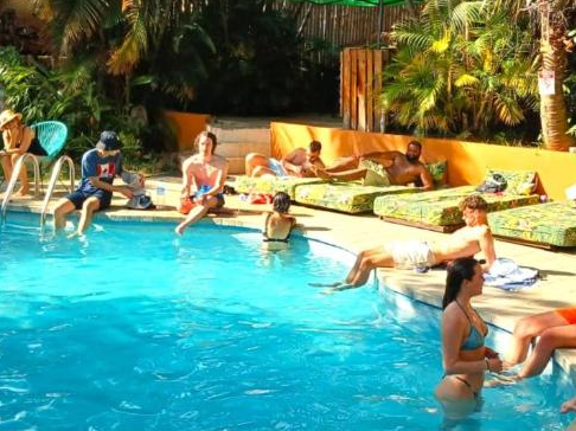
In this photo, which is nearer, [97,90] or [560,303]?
[560,303]

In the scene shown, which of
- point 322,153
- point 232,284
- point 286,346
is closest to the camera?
point 286,346

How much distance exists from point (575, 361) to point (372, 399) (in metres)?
1.50

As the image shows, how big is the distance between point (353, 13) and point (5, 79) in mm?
8450

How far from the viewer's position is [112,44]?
58.0ft

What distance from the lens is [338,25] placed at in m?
22.1

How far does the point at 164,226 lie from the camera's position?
1283 centimetres

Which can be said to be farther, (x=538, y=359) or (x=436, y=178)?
(x=436, y=178)

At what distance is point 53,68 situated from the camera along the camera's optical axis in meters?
18.2

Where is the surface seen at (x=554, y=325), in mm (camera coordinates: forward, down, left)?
(6876, 816, -1983)

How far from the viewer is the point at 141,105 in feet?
58.3

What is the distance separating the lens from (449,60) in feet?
44.9

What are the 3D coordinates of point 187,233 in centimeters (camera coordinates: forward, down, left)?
(1259, 25, 135)

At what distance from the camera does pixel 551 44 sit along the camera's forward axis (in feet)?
39.5

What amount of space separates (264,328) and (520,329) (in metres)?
2.61

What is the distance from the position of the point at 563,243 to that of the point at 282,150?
704 cm

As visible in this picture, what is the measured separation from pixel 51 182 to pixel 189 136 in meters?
5.98

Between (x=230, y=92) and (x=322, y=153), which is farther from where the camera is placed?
(x=230, y=92)

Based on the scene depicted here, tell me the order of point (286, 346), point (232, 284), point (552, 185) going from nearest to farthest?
point (286, 346) < point (232, 284) < point (552, 185)

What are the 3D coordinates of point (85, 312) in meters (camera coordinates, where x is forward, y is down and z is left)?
(9.12, 0.94, 1.97)

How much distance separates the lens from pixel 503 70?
13.1 meters

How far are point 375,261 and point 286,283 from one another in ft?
3.74

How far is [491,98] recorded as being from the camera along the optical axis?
13.8 m
